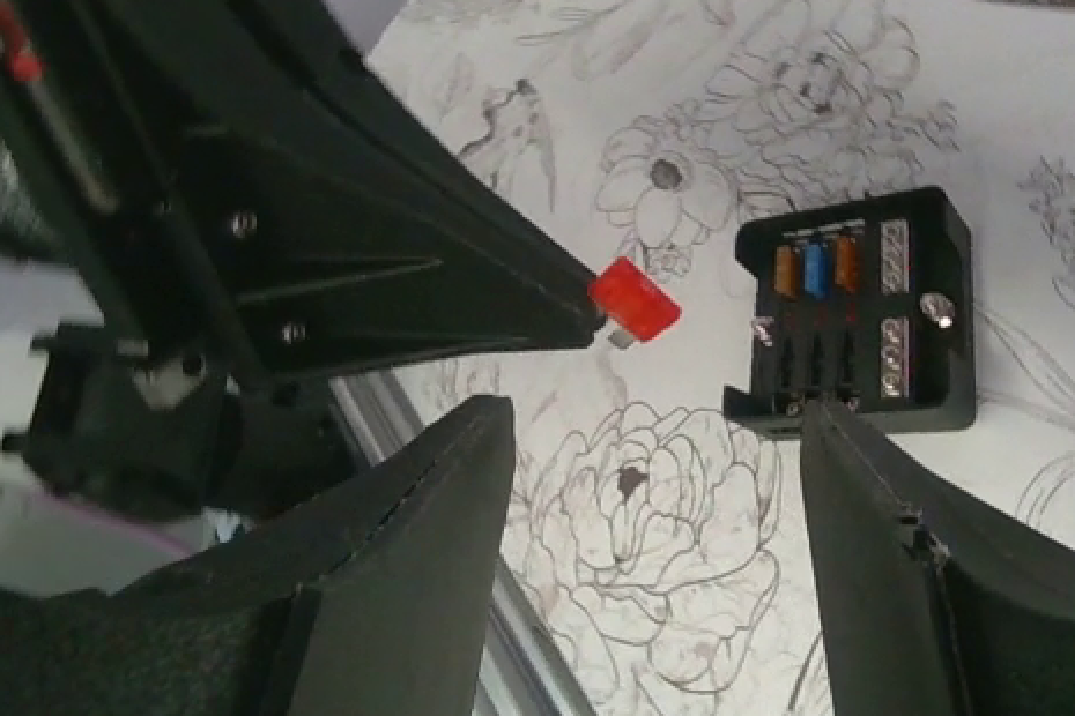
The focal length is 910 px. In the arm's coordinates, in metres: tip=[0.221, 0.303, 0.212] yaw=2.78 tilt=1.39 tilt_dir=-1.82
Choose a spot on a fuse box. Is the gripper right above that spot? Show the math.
Fuse box: at (858, 315)
Spot straight below the gripper: (983, 598)
Offset right in the image ≈ -0.023 m
Offset up in the image ≈ 0.100 m
Image right, in the arm's axes = (cos(yaw), sin(yaw)) = (cos(2.78), sin(2.78)) = (-0.935, 0.354)
Image up, in the arm's axes = (-sin(yaw), cos(yaw)) = (-0.354, -0.935)
Move = offset right * image right + offset up * image up = -0.023 * (-0.935, 0.354) + 0.100 * (-0.354, -0.935) = (-0.014, -0.102) m
Target = tip + move = (0.221, 0.303) + (-0.014, -0.102) = (0.207, 0.201) m
Length of the move = sqrt((-0.014)^2 + (-0.102)^2) = 0.103 m
Lined up (within 0.02 m)? 0.103 >= 0.02, so no
